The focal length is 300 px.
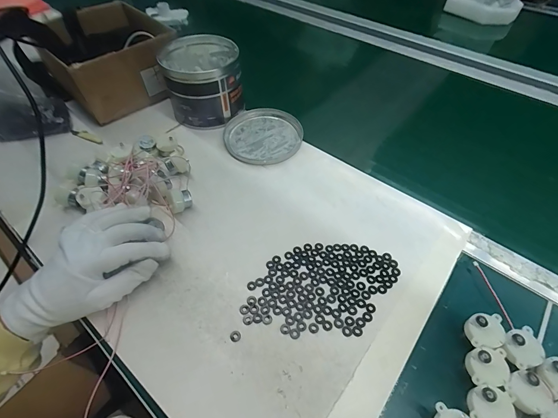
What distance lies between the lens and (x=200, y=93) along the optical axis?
45.7 cm

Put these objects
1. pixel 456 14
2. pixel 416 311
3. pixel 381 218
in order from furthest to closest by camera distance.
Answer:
pixel 456 14 → pixel 381 218 → pixel 416 311

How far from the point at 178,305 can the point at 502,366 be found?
32.1 cm

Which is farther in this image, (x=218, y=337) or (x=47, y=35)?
(x=47, y=35)

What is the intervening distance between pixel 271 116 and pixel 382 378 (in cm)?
42.9

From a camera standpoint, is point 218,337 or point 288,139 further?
point 288,139

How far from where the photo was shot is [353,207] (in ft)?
1.357

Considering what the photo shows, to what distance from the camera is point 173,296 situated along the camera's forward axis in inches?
13.11

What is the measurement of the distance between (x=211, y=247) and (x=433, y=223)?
11.66 inches

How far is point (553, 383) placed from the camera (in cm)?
26.0

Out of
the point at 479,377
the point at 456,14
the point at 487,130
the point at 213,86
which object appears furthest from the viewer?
the point at 456,14

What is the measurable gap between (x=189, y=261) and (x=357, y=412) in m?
0.236

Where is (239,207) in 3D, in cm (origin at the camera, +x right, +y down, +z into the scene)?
(-5.5, -0.2, 41.6)

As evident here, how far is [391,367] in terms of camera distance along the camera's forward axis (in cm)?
29.0

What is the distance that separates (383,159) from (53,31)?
1.954 feet

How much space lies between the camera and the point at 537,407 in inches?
9.85

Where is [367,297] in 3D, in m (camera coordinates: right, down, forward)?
(0.100, 0.099, 0.333)

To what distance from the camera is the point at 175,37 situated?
50.9 centimetres

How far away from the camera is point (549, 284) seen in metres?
0.342

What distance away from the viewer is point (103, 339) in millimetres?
301

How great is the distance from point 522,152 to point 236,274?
69.6 cm

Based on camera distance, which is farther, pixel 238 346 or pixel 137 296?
pixel 137 296

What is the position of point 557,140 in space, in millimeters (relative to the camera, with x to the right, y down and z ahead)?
(582, -143, 618)
